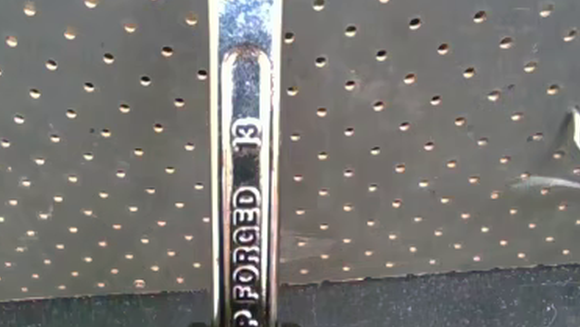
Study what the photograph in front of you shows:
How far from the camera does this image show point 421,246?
1.011 feet

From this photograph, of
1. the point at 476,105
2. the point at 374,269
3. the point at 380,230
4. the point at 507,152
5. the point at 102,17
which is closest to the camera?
the point at 102,17

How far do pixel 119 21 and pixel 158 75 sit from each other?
2.9cm

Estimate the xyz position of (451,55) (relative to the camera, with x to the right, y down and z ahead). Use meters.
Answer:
(0.068, -0.046, 0.228)

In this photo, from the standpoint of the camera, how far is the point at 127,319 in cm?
31.2

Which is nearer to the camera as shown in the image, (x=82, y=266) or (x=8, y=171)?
(x=8, y=171)

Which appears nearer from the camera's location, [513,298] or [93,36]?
[93,36]

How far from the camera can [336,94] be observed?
0.236 meters

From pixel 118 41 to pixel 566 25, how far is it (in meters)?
0.187

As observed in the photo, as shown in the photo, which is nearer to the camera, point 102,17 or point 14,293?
point 102,17

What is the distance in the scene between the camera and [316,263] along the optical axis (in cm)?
31.2

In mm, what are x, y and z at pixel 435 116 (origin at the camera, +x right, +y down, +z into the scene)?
(67, -22, 248)

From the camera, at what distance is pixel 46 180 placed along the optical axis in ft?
0.836

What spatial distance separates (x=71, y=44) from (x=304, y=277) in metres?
0.195

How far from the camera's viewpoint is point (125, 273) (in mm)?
307

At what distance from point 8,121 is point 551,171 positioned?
0.895 feet

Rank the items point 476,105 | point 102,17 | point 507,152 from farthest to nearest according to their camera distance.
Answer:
point 507,152
point 476,105
point 102,17

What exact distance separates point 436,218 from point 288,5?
152mm

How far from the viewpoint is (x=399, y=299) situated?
31.6cm

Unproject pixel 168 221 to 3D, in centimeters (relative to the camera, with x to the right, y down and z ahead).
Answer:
(-6.9, 3.3, 28.0)

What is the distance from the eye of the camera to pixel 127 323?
31.0 centimetres

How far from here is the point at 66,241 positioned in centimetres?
28.6

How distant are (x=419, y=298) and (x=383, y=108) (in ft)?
0.441
